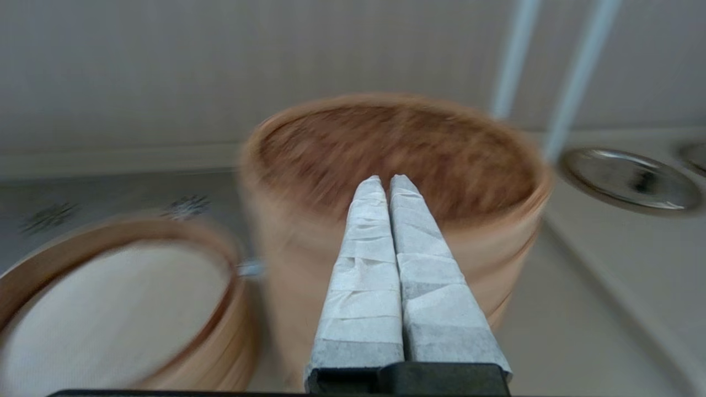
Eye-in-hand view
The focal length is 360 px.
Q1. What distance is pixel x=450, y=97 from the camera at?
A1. Maybe 84.7 centimeters.

